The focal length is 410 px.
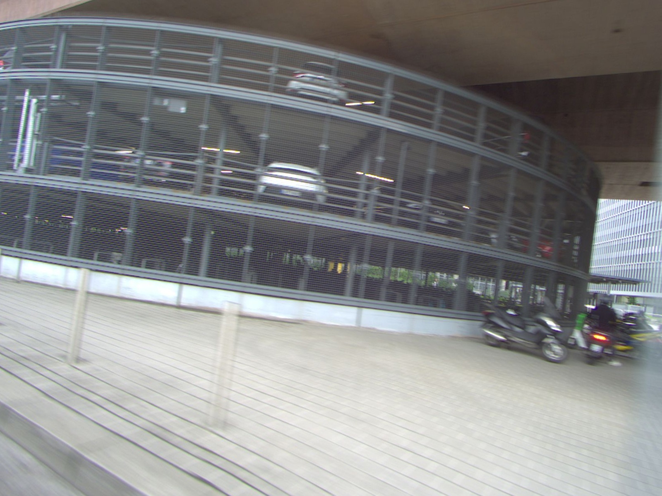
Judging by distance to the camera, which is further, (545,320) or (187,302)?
(187,302)

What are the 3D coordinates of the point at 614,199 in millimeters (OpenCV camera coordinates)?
(16624, -2777, 23155)

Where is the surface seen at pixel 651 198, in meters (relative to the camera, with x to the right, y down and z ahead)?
(17.88, -2.66, 21.94)

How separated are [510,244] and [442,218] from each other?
2.43 m

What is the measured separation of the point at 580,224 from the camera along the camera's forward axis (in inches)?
556

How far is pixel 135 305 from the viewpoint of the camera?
8801mm

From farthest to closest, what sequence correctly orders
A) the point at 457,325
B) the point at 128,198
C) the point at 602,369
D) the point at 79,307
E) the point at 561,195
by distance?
the point at 561,195 → the point at 457,325 → the point at 128,198 → the point at 602,369 → the point at 79,307

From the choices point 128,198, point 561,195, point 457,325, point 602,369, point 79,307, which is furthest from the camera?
point 561,195

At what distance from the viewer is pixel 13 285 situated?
9.42m

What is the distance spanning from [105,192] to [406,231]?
7324 mm

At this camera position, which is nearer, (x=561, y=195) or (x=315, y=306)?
(x=315, y=306)

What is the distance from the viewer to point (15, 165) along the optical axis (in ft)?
35.5

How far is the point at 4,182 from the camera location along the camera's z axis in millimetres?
10890

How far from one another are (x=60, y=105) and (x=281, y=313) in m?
8.14

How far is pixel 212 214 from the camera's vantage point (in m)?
11.0

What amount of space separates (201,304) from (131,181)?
437 cm

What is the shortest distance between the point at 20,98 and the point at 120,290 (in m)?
7.85

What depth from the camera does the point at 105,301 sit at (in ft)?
29.2

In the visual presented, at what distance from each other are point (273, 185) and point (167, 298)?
3557 millimetres

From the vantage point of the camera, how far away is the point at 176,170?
33.1 ft

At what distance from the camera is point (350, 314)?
9961mm

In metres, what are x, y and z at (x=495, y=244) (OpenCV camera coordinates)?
(4.79, -0.11, 11.60)
